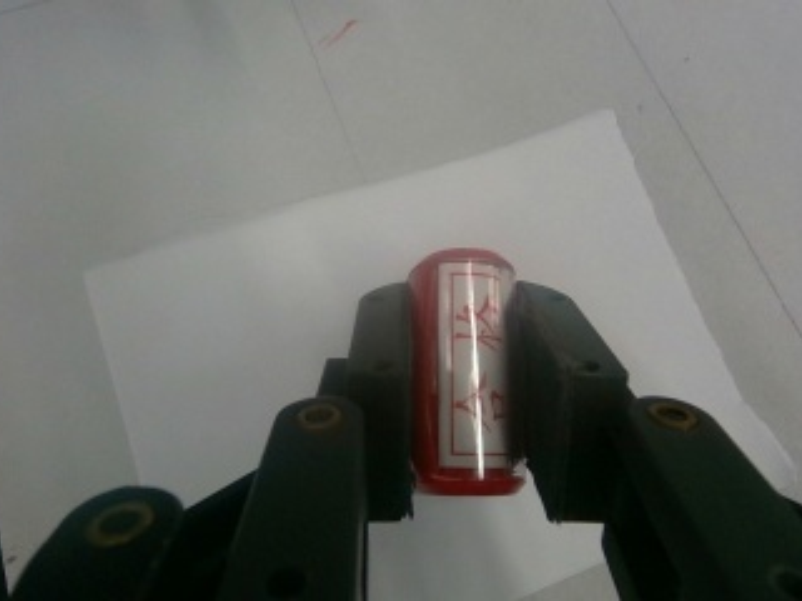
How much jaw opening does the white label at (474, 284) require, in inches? 0.4in
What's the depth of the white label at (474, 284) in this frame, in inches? 3.7in
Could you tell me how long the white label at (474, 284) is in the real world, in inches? 1.3in
